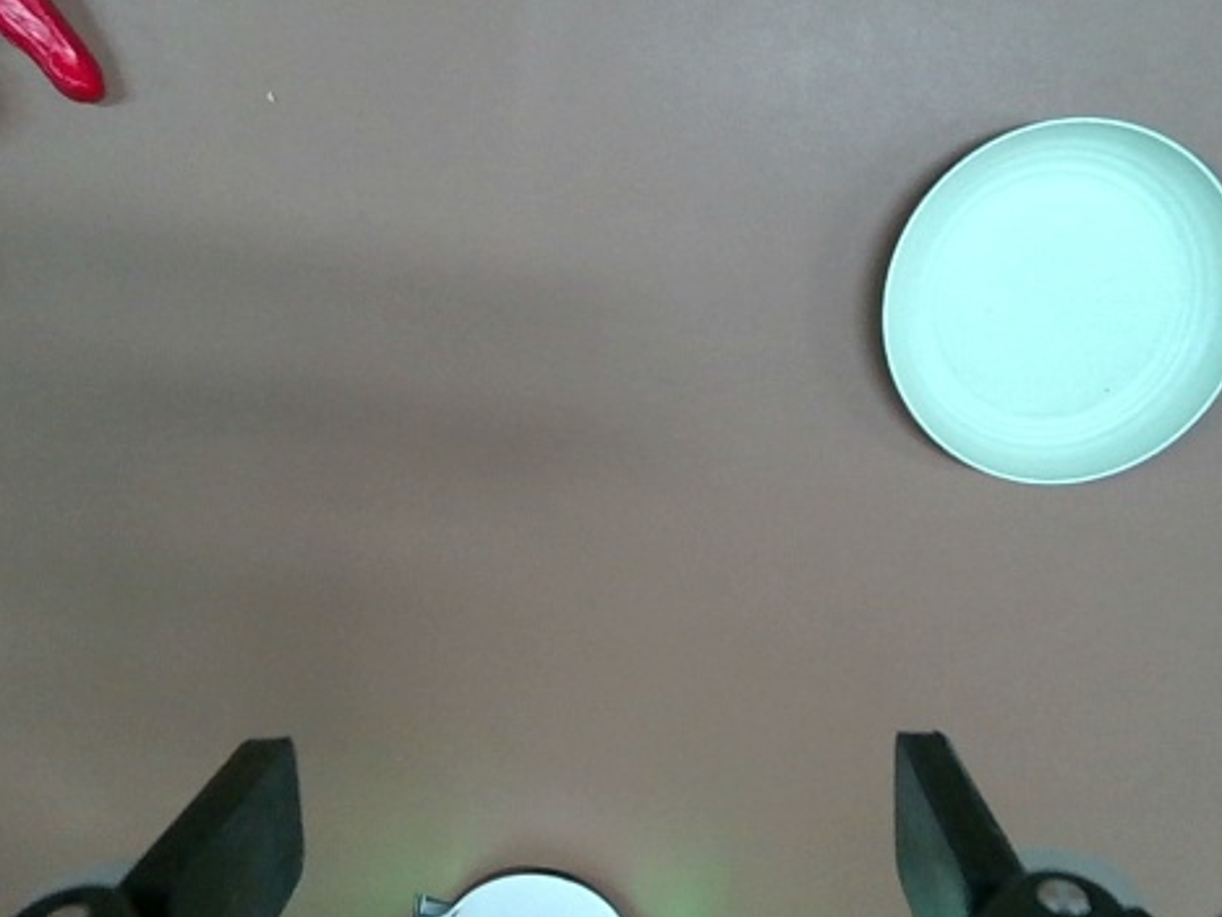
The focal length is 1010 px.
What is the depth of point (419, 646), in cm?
69.5
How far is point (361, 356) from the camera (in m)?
0.646
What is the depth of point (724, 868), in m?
0.738
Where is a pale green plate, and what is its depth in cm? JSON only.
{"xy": [1071, 278], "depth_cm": 63.0}
